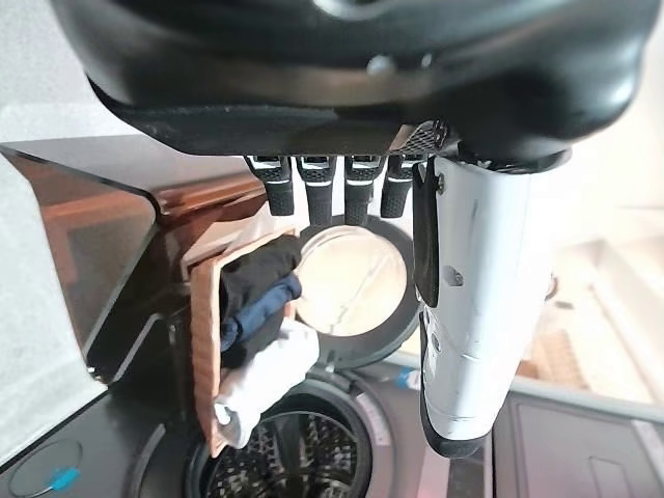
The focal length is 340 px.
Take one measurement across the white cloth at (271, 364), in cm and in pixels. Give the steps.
Real size ≈ 23.6 cm
Opposite edges: (220, 423), (307, 325)
Size in the image = √((307 − 220)² + (423 − 325)²) = 131 px
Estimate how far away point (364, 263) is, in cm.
80.4
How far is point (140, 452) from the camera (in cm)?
54.9
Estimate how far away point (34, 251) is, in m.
0.51
